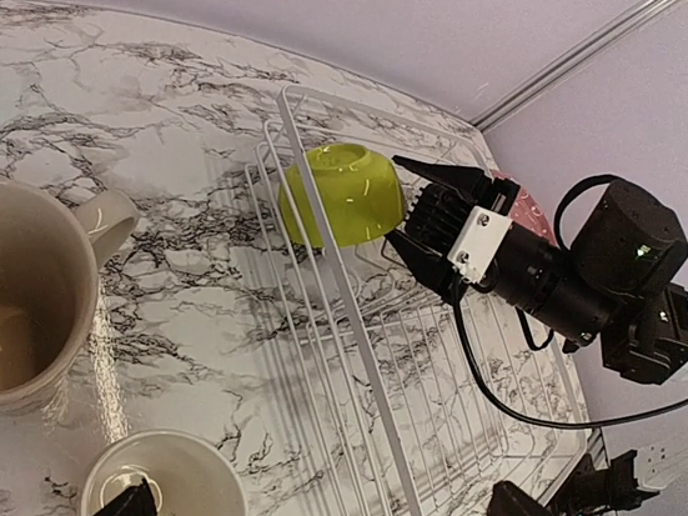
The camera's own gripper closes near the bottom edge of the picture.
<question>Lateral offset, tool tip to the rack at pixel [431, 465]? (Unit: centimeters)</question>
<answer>11.8cm right</answer>
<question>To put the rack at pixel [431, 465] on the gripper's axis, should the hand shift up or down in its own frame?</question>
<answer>down</answer>
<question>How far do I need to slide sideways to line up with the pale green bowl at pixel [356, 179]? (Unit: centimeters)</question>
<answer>2.8cm right</answer>
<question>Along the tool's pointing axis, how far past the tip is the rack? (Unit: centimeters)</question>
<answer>approximately 23.1cm</answer>
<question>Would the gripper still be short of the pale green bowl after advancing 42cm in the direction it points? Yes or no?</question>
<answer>no</answer>
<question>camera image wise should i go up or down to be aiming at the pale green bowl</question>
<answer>up</answer>
